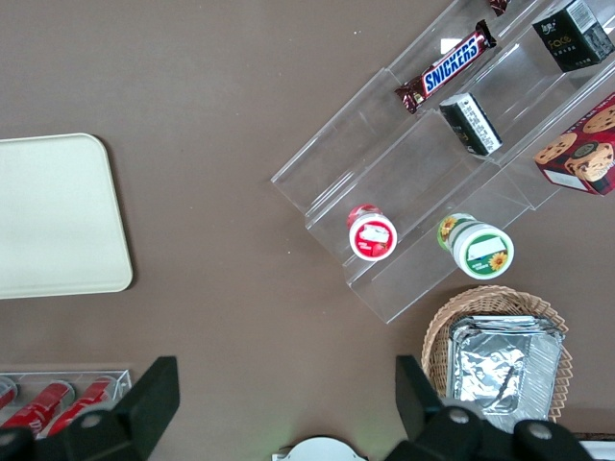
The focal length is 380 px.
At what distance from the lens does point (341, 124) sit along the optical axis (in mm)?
566

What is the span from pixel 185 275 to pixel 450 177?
455mm

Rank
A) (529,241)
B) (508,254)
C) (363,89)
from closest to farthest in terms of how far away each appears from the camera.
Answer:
(508,254), (363,89), (529,241)

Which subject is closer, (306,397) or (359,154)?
(359,154)

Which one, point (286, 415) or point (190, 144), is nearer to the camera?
point (190, 144)

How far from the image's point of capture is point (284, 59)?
21.46 inches

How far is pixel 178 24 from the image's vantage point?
53.6cm

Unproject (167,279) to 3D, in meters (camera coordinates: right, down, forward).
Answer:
(-0.245, 0.088, 0.642)

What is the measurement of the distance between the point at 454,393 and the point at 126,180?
0.616 metres

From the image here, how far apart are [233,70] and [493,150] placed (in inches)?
14.43

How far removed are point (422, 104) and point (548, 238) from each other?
305 millimetres

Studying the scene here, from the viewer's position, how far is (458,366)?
598 millimetres

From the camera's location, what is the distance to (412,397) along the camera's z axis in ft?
0.377

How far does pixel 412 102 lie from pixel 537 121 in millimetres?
205

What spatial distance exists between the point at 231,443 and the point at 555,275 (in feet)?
2.147

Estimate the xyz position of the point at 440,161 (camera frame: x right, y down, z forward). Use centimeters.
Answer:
(19.5, -10.1, 58.7)

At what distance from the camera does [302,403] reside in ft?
2.300

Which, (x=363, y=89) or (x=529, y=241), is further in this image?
(x=529, y=241)

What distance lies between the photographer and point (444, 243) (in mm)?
437

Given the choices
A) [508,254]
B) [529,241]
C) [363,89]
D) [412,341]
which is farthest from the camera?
[412,341]

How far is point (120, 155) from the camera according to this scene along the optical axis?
0.587m

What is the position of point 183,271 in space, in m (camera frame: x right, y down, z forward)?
(-0.217, 0.073, 0.637)

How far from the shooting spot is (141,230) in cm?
62.0
